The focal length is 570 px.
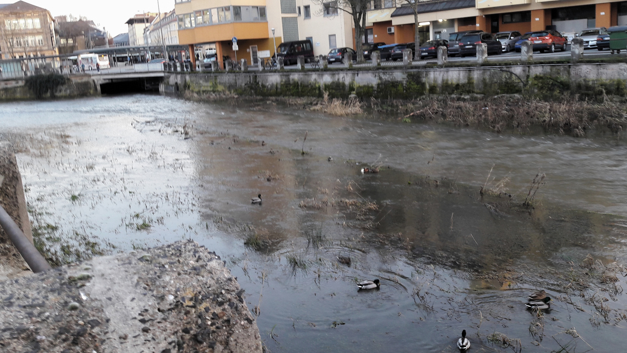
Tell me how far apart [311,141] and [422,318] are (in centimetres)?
1310

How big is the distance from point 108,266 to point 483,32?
1412 inches

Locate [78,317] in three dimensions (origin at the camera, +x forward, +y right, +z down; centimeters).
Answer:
(124, -51, 31)

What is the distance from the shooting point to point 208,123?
24.9 m

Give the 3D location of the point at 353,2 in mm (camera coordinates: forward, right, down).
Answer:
(34310, 2401, -10501)

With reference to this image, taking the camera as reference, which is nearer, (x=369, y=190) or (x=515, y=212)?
(x=515, y=212)

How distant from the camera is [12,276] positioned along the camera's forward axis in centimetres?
298

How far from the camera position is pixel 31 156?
1737 centimetres

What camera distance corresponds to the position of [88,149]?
18.8 meters

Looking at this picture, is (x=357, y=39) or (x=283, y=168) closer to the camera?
(x=283, y=168)

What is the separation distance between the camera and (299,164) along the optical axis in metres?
15.0

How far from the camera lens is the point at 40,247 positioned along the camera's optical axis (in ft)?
26.0

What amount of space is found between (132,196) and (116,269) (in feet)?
35.4

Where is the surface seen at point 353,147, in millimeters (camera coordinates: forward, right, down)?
(17322, 1214, -870)

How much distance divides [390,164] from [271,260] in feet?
24.3

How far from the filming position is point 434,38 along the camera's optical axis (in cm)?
4584

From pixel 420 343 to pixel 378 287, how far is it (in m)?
1.35

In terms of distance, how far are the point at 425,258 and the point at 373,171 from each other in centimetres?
595

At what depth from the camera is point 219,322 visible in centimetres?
134

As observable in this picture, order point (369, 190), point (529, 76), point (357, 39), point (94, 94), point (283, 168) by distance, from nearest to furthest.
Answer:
point (369, 190) → point (283, 168) → point (529, 76) → point (357, 39) → point (94, 94)

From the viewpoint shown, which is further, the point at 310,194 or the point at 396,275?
the point at 310,194

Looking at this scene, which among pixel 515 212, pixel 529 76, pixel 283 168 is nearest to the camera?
pixel 515 212

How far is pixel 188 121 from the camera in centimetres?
2601
